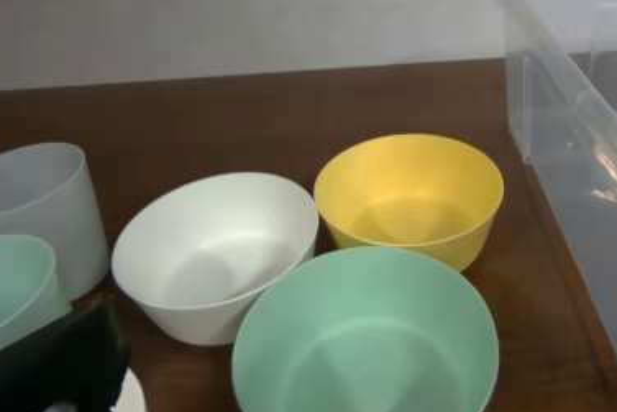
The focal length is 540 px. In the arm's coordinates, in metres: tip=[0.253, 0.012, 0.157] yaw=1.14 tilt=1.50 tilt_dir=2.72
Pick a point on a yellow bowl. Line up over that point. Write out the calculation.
Yellow bowl: at (411, 187)
Spot straight below the gripper: below the image
Offset right in the image ≈ 0.009 m
Offset up in the image ≈ 0.260 m
Image right, in the arm's axes = (cos(yaw), sin(yaw)) = (cos(1.14), sin(1.14)) = (0.418, 0.909)
Image up, in the arm's axes = (-sin(yaw), cos(yaw)) = (-0.909, 0.418)
Move = offset right × image right + offset up × image up = 0.009 × (0.418, 0.909) + 0.260 × (-0.909, 0.418) = (-0.233, 0.117) m
Goal = tip + move = (0.253, 0.012) + (-0.233, 0.117) = (0.020, 0.129) m
Distance to move = √((-0.233)² + 0.117²) = 0.261 m
Lined up to begin with (within 0.02 m)? 0.261 ≥ 0.02, so no
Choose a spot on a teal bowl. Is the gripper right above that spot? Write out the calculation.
Teal bowl: at (368, 340)
Spot straight below the gripper: below the image
Offset right in the image ≈ -0.019 m
Offset up in the image ≈ 0.129 m
Image right, in the arm's axes = (cos(yaw), sin(yaw)) = (cos(1.14), sin(1.14)) = (0.418, 0.909)
Image up, in the arm's axes = (-sin(yaw), cos(yaw)) = (-0.909, 0.418)
Move = offset right × image right + offset up × image up = -0.019 × (0.418, 0.909) + 0.129 × (-0.909, 0.418) = (-0.125, 0.037) m
Goal = tip + move = (0.253, 0.012) + (-0.125, 0.037) = (0.128, 0.049) m
Distance to move = √((-0.125)² + 0.037²) = 0.130 m
Lined up (within 0.02 m)? 0.130 ≥ 0.02, so no
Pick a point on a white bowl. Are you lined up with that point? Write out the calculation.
White bowl: at (222, 235)
Spot straight below the gripper: below the image
Offset right in the image ≈ -0.121 m
Offset up in the image ≈ 0.216 m
Image right, in the arm's axes = (cos(yaw), sin(yaw)) = (cos(1.14), sin(1.14)) = (0.418, 0.909)
Image up, in the arm's axes = (-sin(yaw), cos(yaw)) = (-0.909, 0.418)
Move = offset right × image right + offset up × image up = -0.121 × (0.418, 0.909) + 0.216 × (-0.909, 0.418) = (-0.247, -0.020) m
Goal = tip + move = (0.253, 0.012) + (-0.247, -0.020) = (0.006, -0.008) m
Distance to move = √((-0.247)² + (-0.020)²) = 0.248 m
Lined up (within 0.02 m)? 0.248 ≥ 0.02, so no
